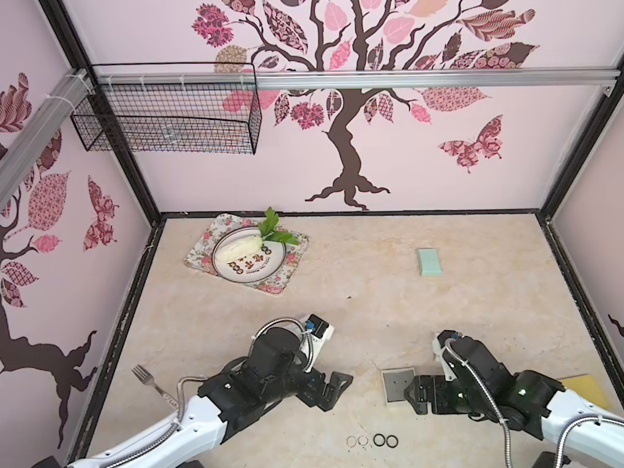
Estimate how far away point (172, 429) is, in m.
0.510
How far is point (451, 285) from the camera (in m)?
1.073
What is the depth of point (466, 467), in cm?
80.3
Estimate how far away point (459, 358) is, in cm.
63.4
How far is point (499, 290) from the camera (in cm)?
105.5
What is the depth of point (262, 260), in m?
1.112
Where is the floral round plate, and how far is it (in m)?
(242, 255), 1.097 m
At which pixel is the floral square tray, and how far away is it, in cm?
(234, 248), 108.2 cm
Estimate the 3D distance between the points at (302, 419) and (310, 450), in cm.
6.2
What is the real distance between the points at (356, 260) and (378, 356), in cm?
29.0
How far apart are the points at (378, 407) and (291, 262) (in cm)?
44.0
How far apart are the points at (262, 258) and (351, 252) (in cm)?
24.5
